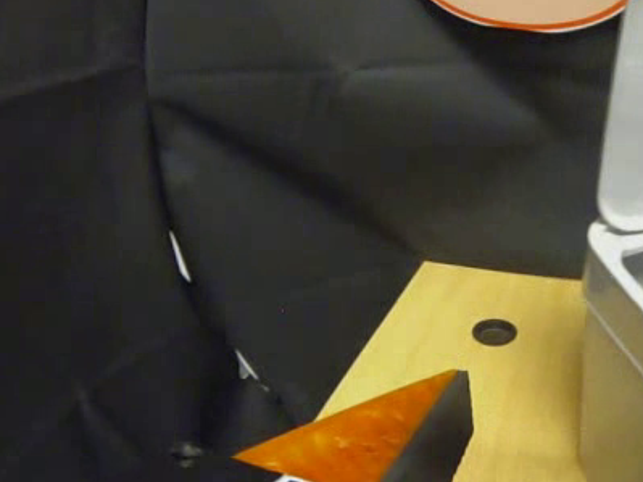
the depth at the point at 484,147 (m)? About 0.567 metres
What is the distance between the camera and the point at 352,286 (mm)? About 777 millimetres
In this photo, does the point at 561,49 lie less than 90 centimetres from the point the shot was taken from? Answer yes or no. Yes
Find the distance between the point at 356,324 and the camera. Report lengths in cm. About 82.0 centimetres
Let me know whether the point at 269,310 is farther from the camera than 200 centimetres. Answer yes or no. No
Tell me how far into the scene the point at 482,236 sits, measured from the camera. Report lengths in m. About 0.683 metres
